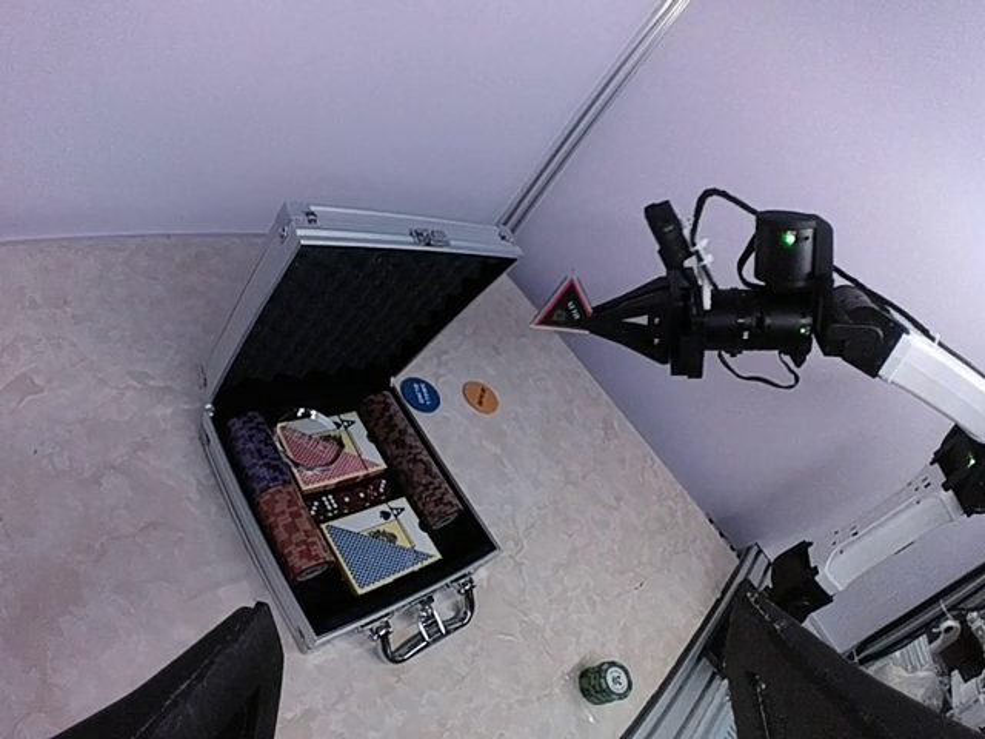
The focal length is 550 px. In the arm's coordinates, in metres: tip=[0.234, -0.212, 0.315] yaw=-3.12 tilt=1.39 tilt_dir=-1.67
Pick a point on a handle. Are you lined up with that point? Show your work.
Handle: at (433, 630)
Where the gripper would land if lowered vertically: below the picture
Error right in the picture ≈ 0.127 m
Error up in the picture ≈ 0.146 m
Picture right, in the arm's axes = (cos(yaw), sin(yaw)) = (cos(-3.12), sin(-3.12)) = (-1.000, -0.022)
Picture up, in the arm's axes = (-sin(yaw), cos(yaw)) = (0.022, -1.000)
Move = error right * picture right + error up * picture up = 0.127 * (-1.000, -0.022) + 0.146 * (0.022, -1.000) = (-0.124, -0.149) m
Goal = tip + move = (0.234, -0.212) + (-0.124, -0.149) = (0.110, -0.361) m
Length of the move = sqrt((-0.124)^2 + (-0.149)^2) = 0.194 m
Lined up (within 0.02 m)? 0.194 >= 0.02, so no
